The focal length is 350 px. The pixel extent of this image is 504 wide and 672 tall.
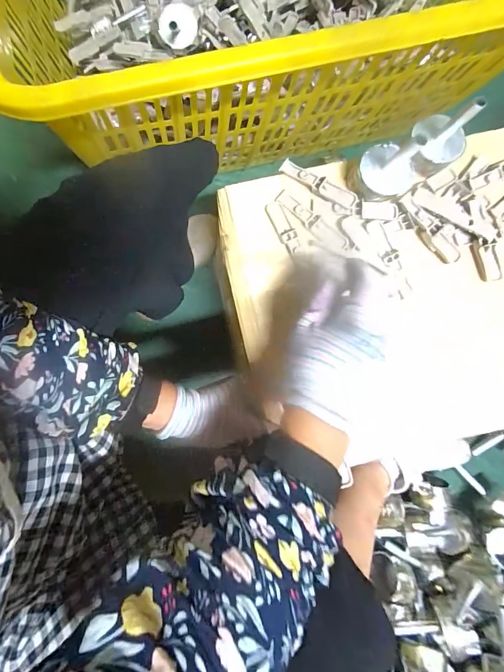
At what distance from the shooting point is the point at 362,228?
16.52 inches

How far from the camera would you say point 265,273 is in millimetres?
412

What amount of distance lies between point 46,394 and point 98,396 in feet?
0.143

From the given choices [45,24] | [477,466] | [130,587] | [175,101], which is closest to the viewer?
[130,587]

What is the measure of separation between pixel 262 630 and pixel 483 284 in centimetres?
41.7

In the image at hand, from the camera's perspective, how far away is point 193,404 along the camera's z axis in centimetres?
38.7

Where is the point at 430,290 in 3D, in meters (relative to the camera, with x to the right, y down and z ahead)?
(0.208, -0.066, 0.452)

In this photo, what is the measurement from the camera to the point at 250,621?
0.817 feet

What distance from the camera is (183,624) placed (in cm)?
24.7

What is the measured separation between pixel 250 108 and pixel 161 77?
182mm

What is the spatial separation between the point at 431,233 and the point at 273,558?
366mm

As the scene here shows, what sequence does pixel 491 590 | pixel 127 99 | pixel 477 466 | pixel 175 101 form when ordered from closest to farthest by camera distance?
pixel 127 99
pixel 175 101
pixel 491 590
pixel 477 466

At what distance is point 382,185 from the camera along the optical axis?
0.414m

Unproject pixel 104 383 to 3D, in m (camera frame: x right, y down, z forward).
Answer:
(-0.137, 0.037, 0.321)

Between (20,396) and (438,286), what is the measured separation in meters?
0.459

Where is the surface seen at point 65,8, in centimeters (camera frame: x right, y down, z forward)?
(-35.4, -62.5, 51.0)

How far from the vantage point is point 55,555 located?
1.148 feet

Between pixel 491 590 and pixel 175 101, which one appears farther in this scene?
pixel 491 590

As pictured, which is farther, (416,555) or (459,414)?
(416,555)

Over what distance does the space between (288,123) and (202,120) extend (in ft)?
0.495

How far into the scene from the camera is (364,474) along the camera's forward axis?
61.0 cm

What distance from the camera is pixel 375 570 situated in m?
0.722

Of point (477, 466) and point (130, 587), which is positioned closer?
point (130, 587)
